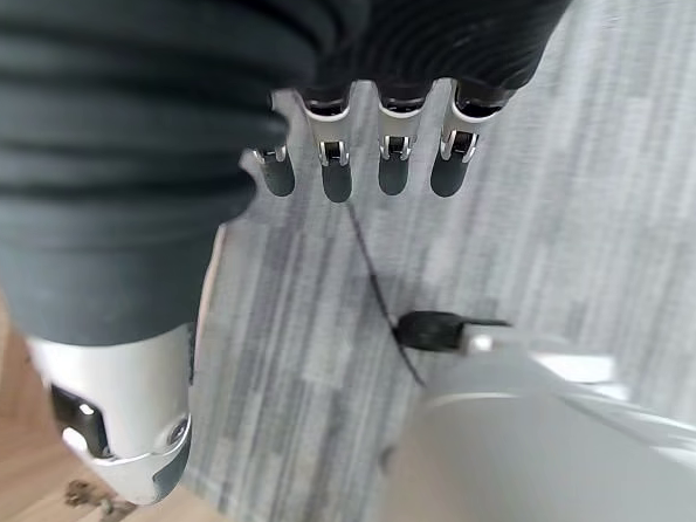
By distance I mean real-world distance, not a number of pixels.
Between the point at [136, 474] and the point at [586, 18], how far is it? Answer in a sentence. I get 786 millimeters.
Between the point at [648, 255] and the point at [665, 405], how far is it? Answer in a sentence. I get 227 millimeters.
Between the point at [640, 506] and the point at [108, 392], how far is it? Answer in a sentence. I get 144 millimeters.
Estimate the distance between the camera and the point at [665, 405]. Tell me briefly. 579 millimeters, roughly.
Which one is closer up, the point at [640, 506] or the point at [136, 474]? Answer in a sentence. The nearer one is the point at [136, 474].
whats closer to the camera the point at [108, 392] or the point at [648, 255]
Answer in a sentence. The point at [108, 392] is closer to the camera.
